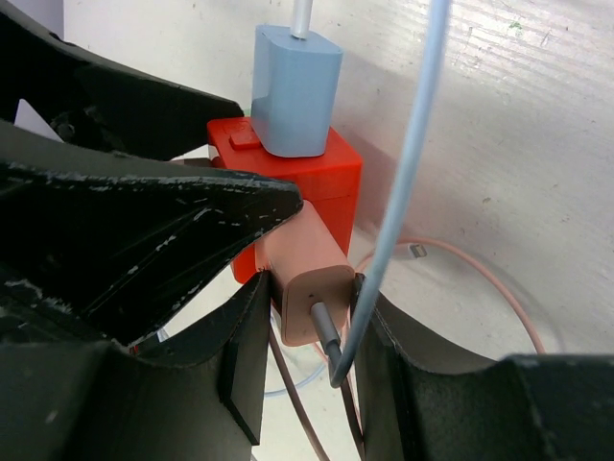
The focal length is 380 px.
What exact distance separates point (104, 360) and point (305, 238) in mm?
104

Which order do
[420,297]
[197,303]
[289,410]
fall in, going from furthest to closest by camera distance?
1. [197,303]
2. [289,410]
3. [420,297]

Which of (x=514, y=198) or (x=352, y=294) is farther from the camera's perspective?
(x=514, y=198)

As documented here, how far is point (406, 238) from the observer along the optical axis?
0.649ft

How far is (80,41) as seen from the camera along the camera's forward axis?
0.438 metres

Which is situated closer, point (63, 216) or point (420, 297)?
point (63, 216)

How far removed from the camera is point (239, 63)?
25.9 centimetres

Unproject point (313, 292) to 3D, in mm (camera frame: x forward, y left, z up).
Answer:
(131, 1, -19)

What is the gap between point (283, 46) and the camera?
13.1 cm

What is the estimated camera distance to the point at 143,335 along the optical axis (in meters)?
0.126

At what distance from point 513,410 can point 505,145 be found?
15.0cm

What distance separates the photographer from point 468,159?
0.170m

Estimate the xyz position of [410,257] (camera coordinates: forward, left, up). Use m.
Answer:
(0.199, -0.050, -0.011)

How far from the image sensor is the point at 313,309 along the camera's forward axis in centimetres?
13.4

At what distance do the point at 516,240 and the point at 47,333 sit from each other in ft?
0.570

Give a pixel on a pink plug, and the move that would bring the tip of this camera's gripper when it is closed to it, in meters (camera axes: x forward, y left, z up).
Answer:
(307, 278), offset (-0.023, 0.001, 0.004)

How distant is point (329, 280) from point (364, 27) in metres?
0.138

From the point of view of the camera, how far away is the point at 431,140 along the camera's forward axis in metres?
0.180
